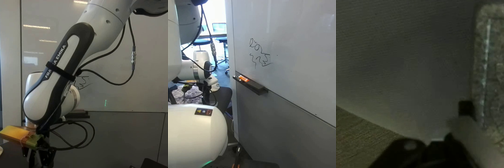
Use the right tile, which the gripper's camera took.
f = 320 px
<question>I need to know which is nearer the camera, the spot at (482, 50) or the chair seen at (363, 27).</question>
<answer>The spot at (482, 50).</answer>
<question>Distance, the spot at (501, 139) to the chair seen at (363, 27)?</question>
<answer>~11.4 cm.</answer>
<question>Depth check: which is nearer the camera, the spot at (365, 153) or the spot at (432, 111)?</question>
<answer>The spot at (432, 111).</answer>
<question>The spot at (501, 139) is how far from the camera?</question>
<answer>~16.7 cm.</answer>
<question>How much distance separates the camera from the spot at (411, 97)?</question>
<answer>~23.0 cm.</answer>
<question>What's the depth to the spot at (392, 154)?</question>
<answer>~11.0 cm.</answer>
<question>From the camera's point of view, is the spot at (356, 14) more than 30 cm away? Write 1 for yes and 0 for no.</question>
<answer>0</answer>
